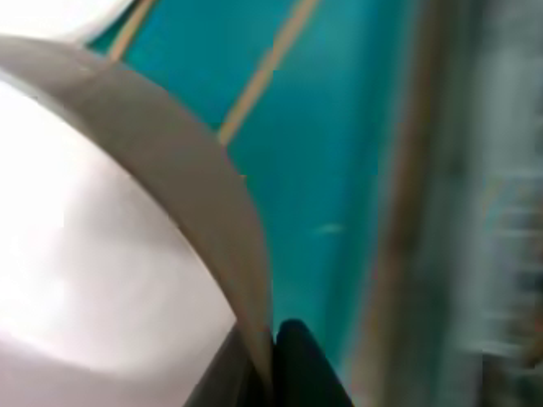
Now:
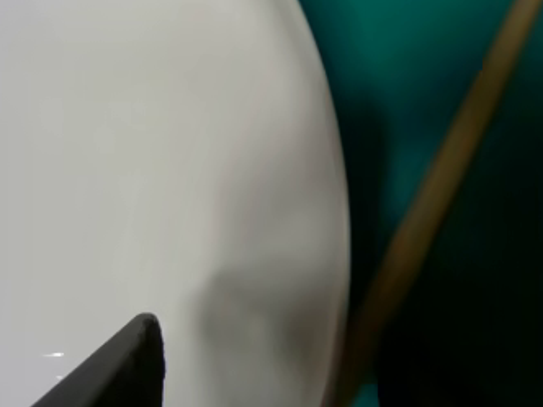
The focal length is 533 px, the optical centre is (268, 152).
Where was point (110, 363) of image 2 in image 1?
on the gripper
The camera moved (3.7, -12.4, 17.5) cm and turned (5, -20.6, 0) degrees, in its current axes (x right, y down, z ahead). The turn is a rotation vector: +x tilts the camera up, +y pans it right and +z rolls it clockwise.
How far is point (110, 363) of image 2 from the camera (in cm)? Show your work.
Match in image 1: it moves with the camera, so can't triangulate
Depth by eye ≈ 7.4 cm
